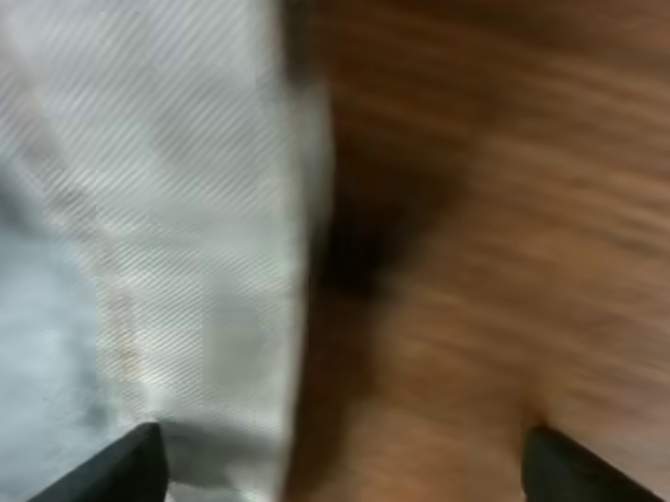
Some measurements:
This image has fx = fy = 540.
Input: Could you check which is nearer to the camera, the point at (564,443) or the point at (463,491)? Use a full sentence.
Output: In the depth comparison of the point at (564,443) and the point at (463,491), the closer one is the point at (564,443).
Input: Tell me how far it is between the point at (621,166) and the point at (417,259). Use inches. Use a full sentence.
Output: A string stretched from the point at (621,166) to the point at (417,259) would measure 1.4 inches.
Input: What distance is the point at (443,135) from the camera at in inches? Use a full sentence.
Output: By my estimate, the point at (443,135) is 3.3 inches from the camera.
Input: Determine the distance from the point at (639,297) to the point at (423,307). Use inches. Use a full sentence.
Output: distance from the point at (639,297) to the point at (423,307) is roughly 1.4 inches
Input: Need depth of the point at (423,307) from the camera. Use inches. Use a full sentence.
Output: The point at (423,307) has a depth from the camera of 3.7 inches.
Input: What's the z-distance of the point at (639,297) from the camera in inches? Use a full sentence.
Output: Seen from the camera, the point at (639,297) lies at a depth of 3.3 inches.
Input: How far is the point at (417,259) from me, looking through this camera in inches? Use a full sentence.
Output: Relative to the camera, the point at (417,259) sits at a depth of 3.6 inches.
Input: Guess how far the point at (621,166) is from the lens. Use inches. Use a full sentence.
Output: Measured from the camera, the point at (621,166) is 3.1 inches away.
